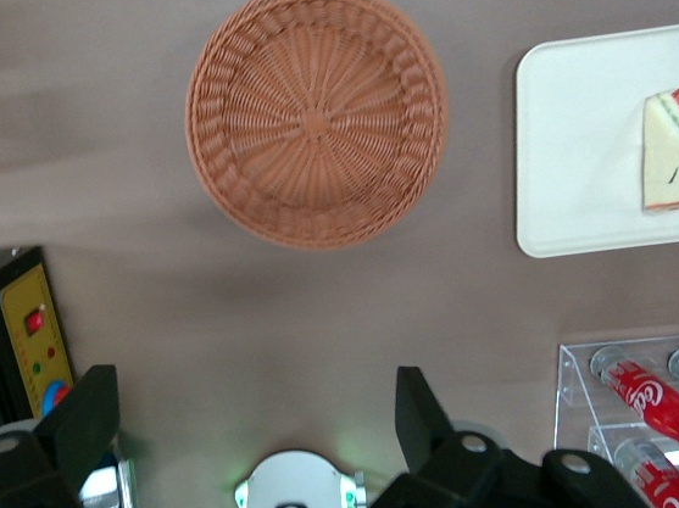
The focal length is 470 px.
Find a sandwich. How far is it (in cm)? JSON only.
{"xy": [663, 151], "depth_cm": 58.0}
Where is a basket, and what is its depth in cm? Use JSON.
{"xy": [317, 115], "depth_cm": 56.7}
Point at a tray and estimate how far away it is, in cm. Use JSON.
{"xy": [573, 141], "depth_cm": 58.0}
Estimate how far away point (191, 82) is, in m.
0.515
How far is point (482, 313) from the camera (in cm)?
65.0
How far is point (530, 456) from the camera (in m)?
0.715
